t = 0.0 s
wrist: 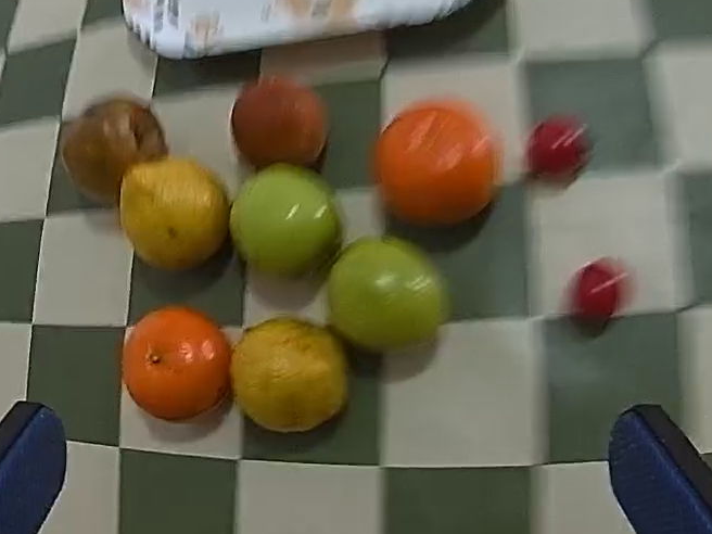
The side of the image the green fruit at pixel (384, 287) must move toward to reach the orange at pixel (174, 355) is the left.
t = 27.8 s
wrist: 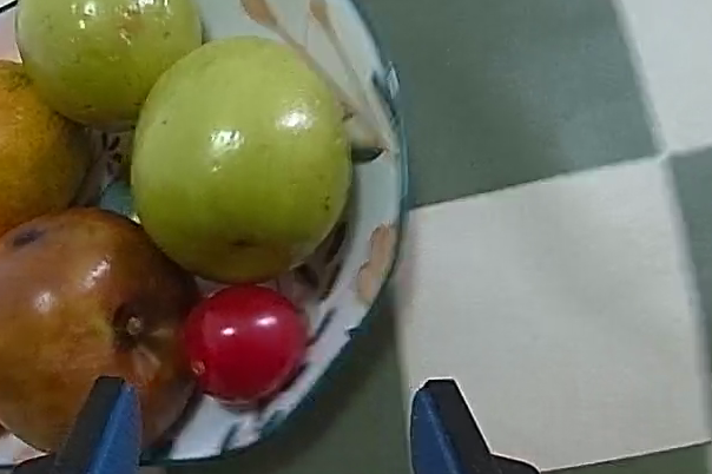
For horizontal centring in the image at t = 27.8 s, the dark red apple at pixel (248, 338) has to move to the right.
